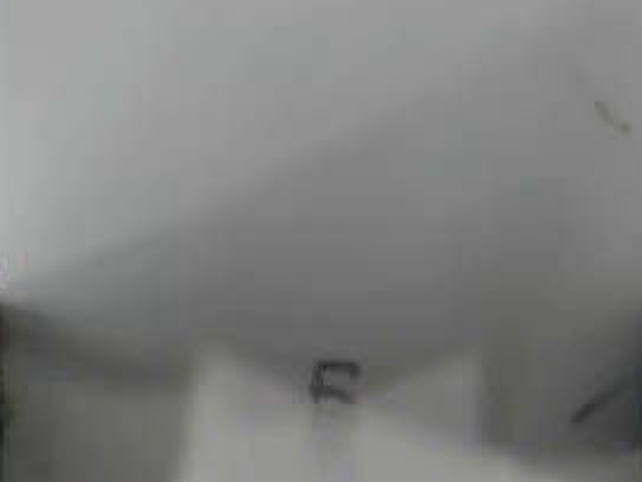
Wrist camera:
Give me the depth of the eraser near column 331, row 161. Report lengths in mm. -> 103 millimeters.
Given 210 millimeters, is point column 546, row 194 nearer the camera than that? Yes or no? -> Yes.
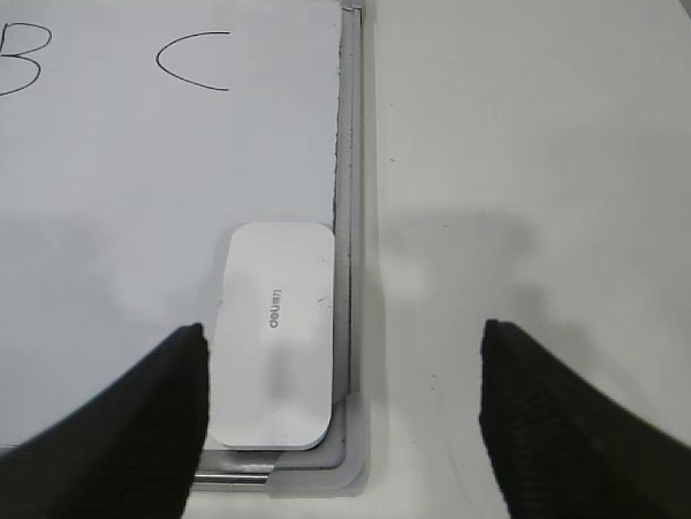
Give me the depth of point column 273, row 347. Report lengths in mm. -> 291 millimeters.
Given 100 millimeters, is the eraser near column 274, row 336 nearer the camera than that? Yes or no? -> No.
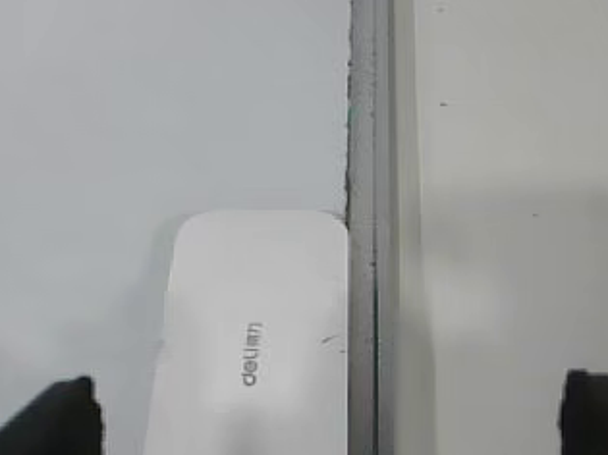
Give me the depth of the eraser near column 249, row 394. Report lengths in mm. -> 295 millimeters.
Given 200 millimeters, is point column 396, row 10 nearer the camera than that? Yes or no? -> No.
